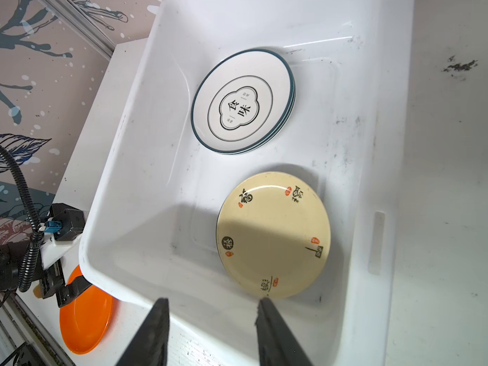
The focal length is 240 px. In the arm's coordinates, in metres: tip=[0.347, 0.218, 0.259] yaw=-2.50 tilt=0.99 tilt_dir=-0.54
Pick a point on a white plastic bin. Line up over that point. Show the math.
White plastic bin: pixel (331, 18)
Where the gripper would land: (310, 292)
Error right in the image ≈ 0.092 m
Error up in the image ≈ 0.334 m
Image right, in the arm's axes = (cos(yaw), sin(yaw)) = (cos(-2.50), sin(-2.50)) = (-0.801, -0.598)
Image up, in the arm's axes = (-sin(yaw), cos(yaw)) = (0.598, -0.801)
Move = error right × image right + error up × image up = 0.092 × (-0.801, -0.598) + 0.334 × (0.598, -0.801) = (0.126, -0.323) m
Target = tip + move = (0.347, 0.218) + (0.126, -0.323) = (0.473, -0.105) m
Distance to move = √(0.126² + (-0.323)²) = 0.347 m
Lined up already (within 0.02 m)? 0.347 ≥ 0.02, so no
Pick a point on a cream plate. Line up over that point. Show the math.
Cream plate: pixel (273, 226)
Where the gripper would land: (310, 292)
Error right in the image ≈ -0.034 m
Error up in the image ≈ 0.075 m
Image right, in the arm's axes = (cos(yaw), sin(yaw)) = (cos(-2.50), sin(-2.50)) = (-0.801, -0.598)
Image up, in the arm's axes = (-sin(yaw), cos(yaw)) = (0.598, -0.801)
Move = error right × image right + error up × image up = -0.034 × (-0.801, -0.598) + 0.075 × (0.598, -0.801) = (0.072, -0.040) m
Target = tip + move = (0.347, 0.218) + (0.072, -0.040) = (0.419, 0.178) m
Distance to move = √(0.072² + (-0.040)²) = 0.082 m
Lined up already (within 0.02 m)? 0.082 ≥ 0.02, so no
